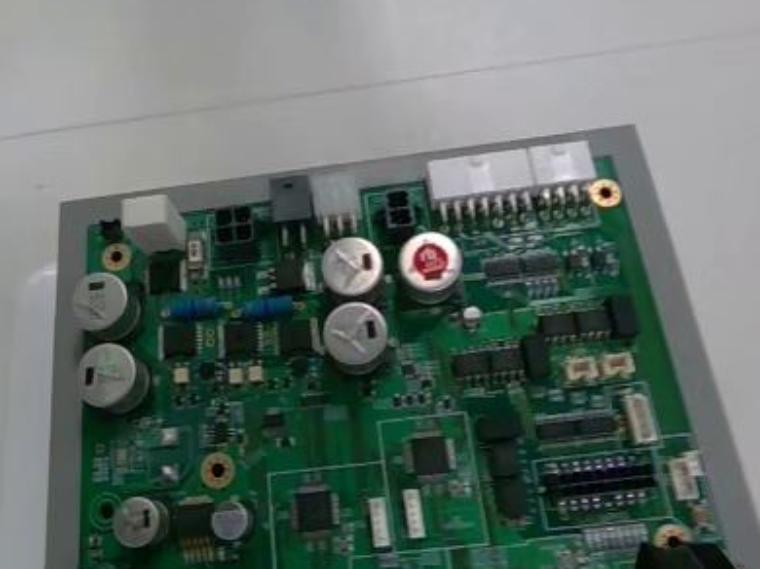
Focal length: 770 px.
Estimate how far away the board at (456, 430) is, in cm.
22.1
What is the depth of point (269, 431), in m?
0.224
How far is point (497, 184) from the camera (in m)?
0.235
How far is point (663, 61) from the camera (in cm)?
41.4
